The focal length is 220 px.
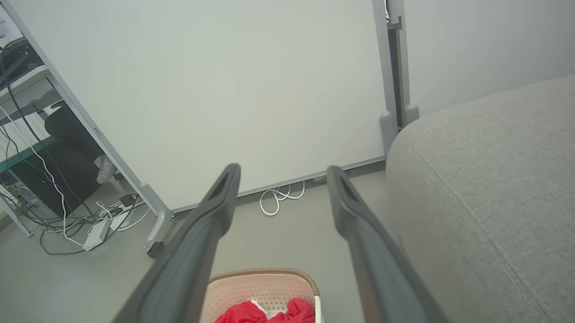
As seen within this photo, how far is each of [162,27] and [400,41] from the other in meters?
0.666

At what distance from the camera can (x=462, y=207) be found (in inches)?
9.75

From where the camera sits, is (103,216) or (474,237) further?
(103,216)

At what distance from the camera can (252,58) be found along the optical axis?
63.6 centimetres

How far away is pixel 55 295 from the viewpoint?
2.869 feet

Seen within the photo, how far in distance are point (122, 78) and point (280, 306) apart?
0.805 metres

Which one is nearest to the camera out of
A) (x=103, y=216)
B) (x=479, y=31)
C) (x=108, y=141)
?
(x=479, y=31)

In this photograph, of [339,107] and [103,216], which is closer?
[339,107]

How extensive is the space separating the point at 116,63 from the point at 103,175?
1.421 metres

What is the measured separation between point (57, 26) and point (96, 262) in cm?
96.1

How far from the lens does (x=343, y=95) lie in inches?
26.97

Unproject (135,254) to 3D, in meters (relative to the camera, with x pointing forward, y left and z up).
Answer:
(0.928, 0.646, -0.410)

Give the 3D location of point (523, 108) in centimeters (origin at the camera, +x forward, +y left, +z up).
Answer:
(30.9, -35.6, 7.6)

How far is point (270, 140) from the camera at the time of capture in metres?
0.776

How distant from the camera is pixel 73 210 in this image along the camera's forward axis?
156.2cm

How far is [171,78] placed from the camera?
2.213ft

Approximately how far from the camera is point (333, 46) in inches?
24.12
